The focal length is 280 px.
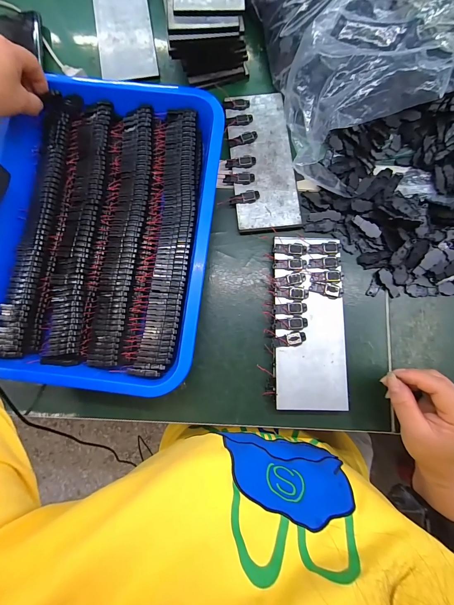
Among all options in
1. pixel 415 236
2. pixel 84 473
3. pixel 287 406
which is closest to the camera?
pixel 287 406

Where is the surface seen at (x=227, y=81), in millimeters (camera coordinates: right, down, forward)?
(1, -310, 389)

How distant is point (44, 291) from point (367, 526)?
40.2 cm

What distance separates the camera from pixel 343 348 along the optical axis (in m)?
0.318

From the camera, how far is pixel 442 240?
1.133ft

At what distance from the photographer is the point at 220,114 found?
0.335 meters

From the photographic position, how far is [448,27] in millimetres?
293

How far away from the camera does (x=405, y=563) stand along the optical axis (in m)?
0.212

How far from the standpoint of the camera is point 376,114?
295 millimetres

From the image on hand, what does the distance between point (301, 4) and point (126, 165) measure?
0.298 m

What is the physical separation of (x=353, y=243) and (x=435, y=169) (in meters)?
0.146

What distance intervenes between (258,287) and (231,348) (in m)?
0.081

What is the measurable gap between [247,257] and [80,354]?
0.744ft

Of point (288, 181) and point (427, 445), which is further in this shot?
point (288, 181)

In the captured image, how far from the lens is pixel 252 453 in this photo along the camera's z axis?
0.273m

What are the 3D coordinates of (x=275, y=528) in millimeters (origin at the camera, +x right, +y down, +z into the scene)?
(40, 183, 225)

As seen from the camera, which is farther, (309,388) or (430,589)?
(309,388)

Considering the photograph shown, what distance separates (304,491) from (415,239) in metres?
0.308

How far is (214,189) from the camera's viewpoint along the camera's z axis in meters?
0.321

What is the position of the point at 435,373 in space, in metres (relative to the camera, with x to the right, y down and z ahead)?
(0.206, 0.071, 0.275)

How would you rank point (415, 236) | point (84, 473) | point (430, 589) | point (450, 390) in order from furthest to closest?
point (84, 473) → point (415, 236) → point (450, 390) → point (430, 589)

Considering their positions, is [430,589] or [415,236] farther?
[415,236]

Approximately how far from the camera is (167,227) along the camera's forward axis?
326 mm
